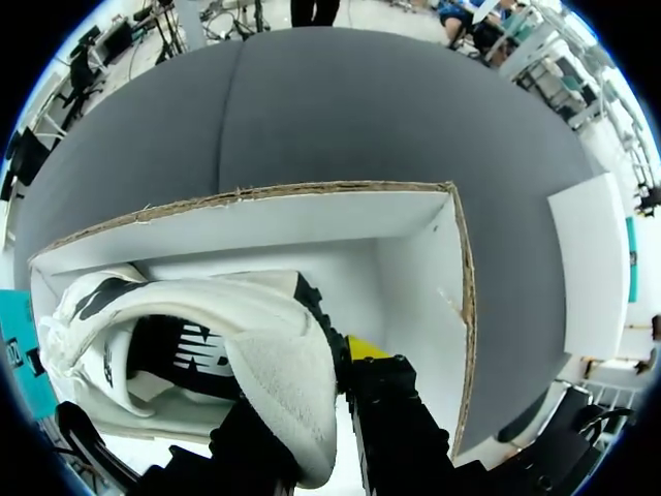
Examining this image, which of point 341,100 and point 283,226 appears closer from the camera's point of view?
point 283,226

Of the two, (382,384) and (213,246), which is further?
(213,246)

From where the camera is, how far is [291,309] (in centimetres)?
9.6

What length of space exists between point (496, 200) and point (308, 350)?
25.7 cm

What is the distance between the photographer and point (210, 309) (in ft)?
0.269

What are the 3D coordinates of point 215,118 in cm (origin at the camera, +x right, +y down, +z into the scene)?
(-12.5, -14.5, 17.5)

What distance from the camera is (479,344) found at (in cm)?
17.7

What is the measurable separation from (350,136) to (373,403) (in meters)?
0.206

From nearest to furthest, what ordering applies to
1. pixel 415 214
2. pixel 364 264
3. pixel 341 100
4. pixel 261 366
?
1. pixel 261 366
2. pixel 415 214
3. pixel 364 264
4. pixel 341 100

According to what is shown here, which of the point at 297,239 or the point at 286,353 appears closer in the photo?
the point at 286,353

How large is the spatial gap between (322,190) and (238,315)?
6.1 cm

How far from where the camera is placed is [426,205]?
0.083 meters

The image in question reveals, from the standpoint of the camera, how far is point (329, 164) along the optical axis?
181mm

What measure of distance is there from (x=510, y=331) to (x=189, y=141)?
0.420 m

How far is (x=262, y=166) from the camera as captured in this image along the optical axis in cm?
17.4

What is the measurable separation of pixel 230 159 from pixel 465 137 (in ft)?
0.877

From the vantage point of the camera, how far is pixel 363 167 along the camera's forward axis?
7.23 inches

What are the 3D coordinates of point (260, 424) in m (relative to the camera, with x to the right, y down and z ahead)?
(-0.026, 0.061, 0.058)

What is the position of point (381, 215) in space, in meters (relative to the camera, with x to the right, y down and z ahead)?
(0.021, -0.017, 0.091)

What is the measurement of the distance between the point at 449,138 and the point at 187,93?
33.2cm

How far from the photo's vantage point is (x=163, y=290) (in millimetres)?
82

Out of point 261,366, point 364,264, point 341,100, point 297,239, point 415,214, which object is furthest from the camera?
point 341,100

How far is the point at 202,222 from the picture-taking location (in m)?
0.077
